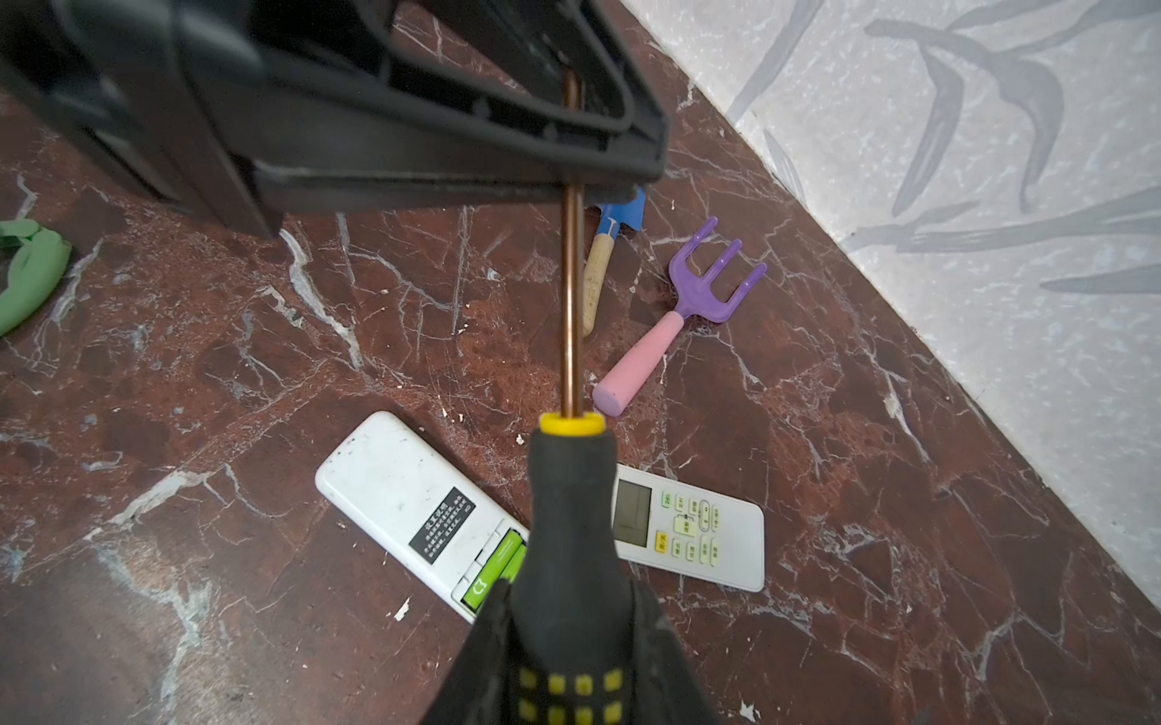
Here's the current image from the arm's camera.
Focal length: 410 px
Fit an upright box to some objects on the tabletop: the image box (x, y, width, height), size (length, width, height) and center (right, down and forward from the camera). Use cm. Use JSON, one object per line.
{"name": "purple and pink toy fork", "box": [593, 217, 173, 200], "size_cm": [20.0, 6.7, 2.5], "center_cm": [7.5, -3.0, 34.1]}

